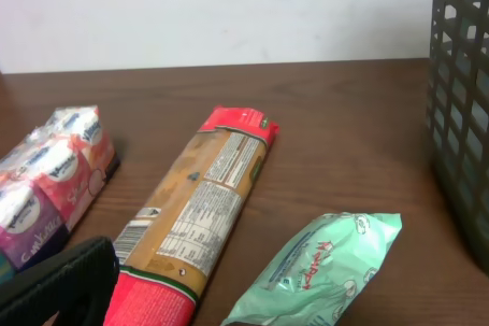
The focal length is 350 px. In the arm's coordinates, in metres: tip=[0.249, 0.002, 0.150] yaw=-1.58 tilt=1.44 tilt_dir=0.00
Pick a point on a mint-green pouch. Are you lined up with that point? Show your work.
Mint-green pouch: pixel (320, 269)
Spot straight below the gripper: below the image
Gap right in the image ≈ 0.018 m
Gap up in the image ≈ 0.077 m
Image right, in the arm's axes = (cos(yaw), sin(yaw)) = (cos(-1.58), sin(-1.58)) = (-0.009, -1.000)
Image up, in the arm's axes = (-sin(yaw), cos(yaw)) = (1.000, -0.009)
Move = gap right · image right + gap up · image up = 0.018 · (-0.009, -1.000) + 0.077 · (1.000, -0.009) = (0.077, -0.019) m
New position = tip + move = (0.249, 0.002) + (0.077, -0.019) = (0.326, -0.017) m
Distance to move = √(0.077² + (-0.019)²) = 0.079 m
Lined up (within 0.02 m)? 0.079 ≥ 0.02, so no
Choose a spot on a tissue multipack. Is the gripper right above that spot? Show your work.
Tissue multipack: pixel (17, 193)
Spot straight below the gripper: below the image
Gap right in the image ≈ -0.212 m
Gap up in the image ≈ 0.137 m
Image right, in the arm's axes = (cos(yaw), sin(yaw)) = (cos(-1.58), sin(-1.58)) = (-0.009, -1.000)
Image up, in the arm's axes = (-sin(yaw), cos(yaw)) = (1.000, -0.009)
Move = gap right · image right + gap up · image up = -0.212 · (-0.009, -1.000) + 0.137 · (1.000, -0.009) = (0.139, 0.211) m
New position = tip + move = (0.249, 0.002) + (0.139, 0.211) = (0.388, 0.213) m
Distance to move = √(0.139² + 0.211²) = 0.253 m
Lined up (within 0.02 m)? 0.253 ≥ 0.02, so no
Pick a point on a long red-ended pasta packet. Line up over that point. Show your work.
Long red-ended pasta packet: pixel (196, 208)
Spot straight below the gripper: below the image
Gap right in the image ≈ -0.080 m
Gap up in the image ≈ 0.149 m
Image right, in the arm's axes = (cos(yaw), sin(yaw)) = (cos(-1.58), sin(-1.58)) = (-0.009, -1.000)
Image up, in the arm's axes = (-sin(yaw), cos(yaw)) = (1.000, -0.009)
Move = gap right · image right + gap up · image up = -0.080 · (-0.009, -1.000) + 0.149 · (1.000, -0.009) = (0.150, 0.079) m
New position = tip + move = (0.249, 0.002) + (0.150, 0.079) = (0.399, 0.081) m
Distance to move = √(0.150² + 0.079²) = 0.170 m
Lined up before the move (within 0.02 m)? 0.170 ≥ 0.02, so no
